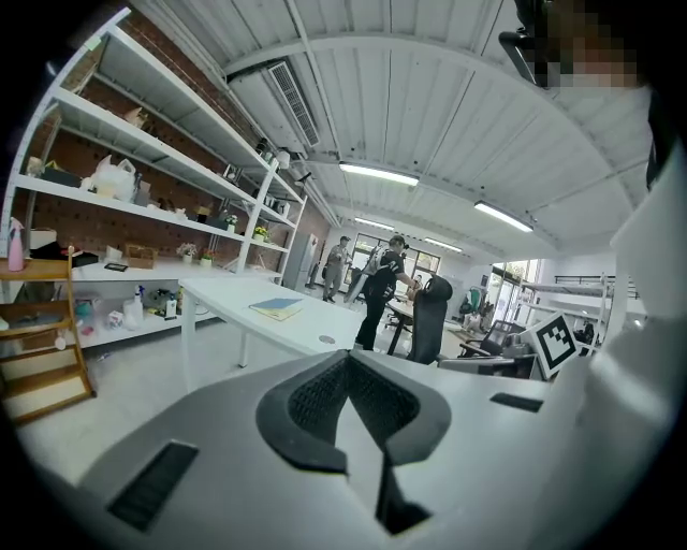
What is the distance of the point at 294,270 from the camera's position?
3425 millimetres

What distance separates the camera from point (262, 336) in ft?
1.531

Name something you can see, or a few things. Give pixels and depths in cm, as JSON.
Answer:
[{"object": "long white table", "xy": [322, 336], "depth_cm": 54.6}, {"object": "notebook", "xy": [276, 308], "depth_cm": 65.8}]

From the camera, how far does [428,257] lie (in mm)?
5156

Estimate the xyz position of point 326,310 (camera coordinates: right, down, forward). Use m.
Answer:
(-0.098, 0.210, 0.873)

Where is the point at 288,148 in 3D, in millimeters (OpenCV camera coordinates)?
(-896, -1976, 2127)

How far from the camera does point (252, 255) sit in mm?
2622

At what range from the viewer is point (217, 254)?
1.895 m

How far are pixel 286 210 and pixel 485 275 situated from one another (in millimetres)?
6775

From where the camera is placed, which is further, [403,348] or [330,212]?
[330,212]

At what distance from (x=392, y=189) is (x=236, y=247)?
10.331 ft

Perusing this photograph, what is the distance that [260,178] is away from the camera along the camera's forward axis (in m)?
1.972

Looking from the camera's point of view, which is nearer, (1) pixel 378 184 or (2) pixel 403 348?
(2) pixel 403 348

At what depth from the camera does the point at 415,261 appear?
5221 millimetres

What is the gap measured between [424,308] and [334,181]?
3533 millimetres

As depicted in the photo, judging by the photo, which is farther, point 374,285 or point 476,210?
point 476,210

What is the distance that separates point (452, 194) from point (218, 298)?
3128 mm

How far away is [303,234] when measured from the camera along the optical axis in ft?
11.242
